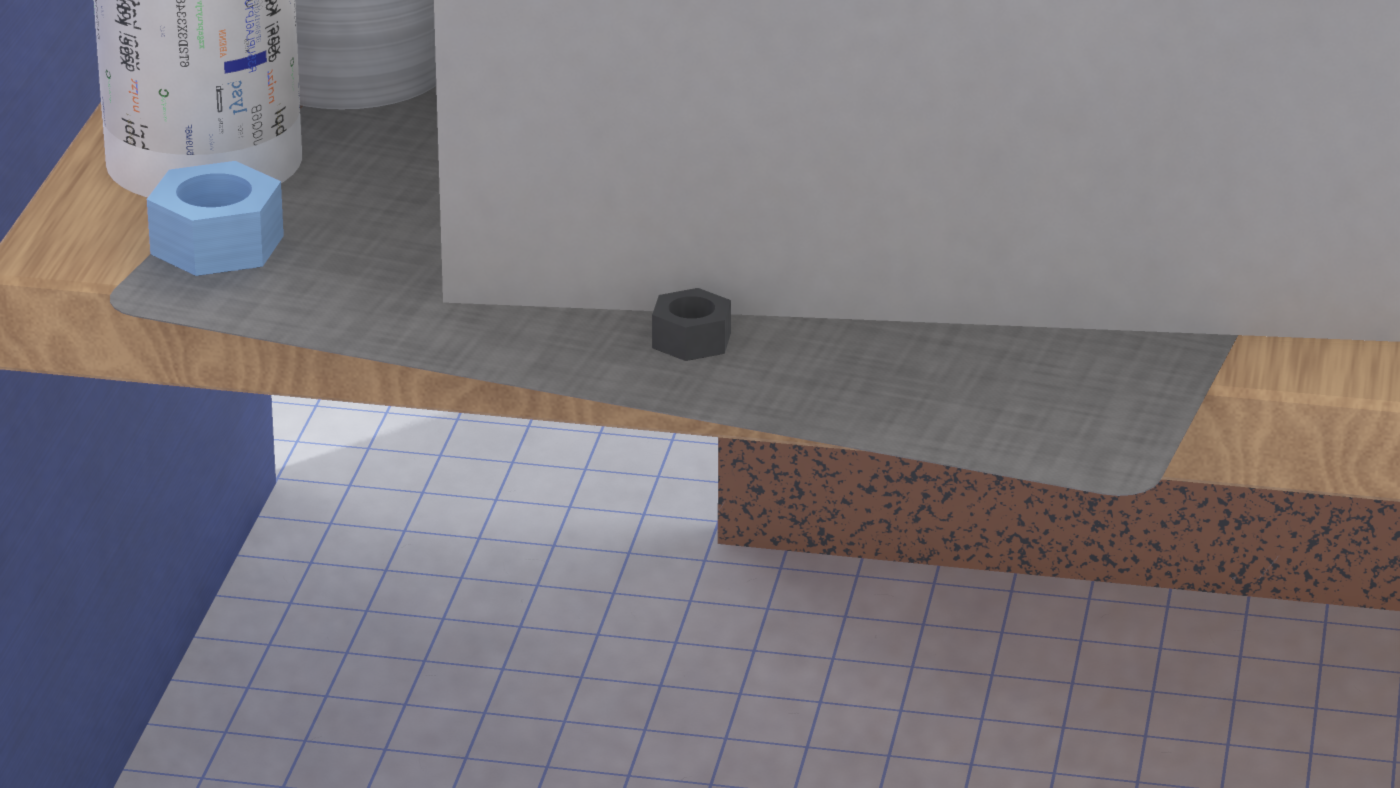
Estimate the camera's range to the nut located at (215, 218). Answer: About 115.9 cm.
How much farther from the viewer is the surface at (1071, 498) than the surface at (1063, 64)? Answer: About 142.5 cm.
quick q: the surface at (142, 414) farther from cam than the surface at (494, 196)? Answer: Yes.
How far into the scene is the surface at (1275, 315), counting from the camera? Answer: About 113.4 cm.
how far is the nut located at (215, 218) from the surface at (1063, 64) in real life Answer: About 23.3 cm.
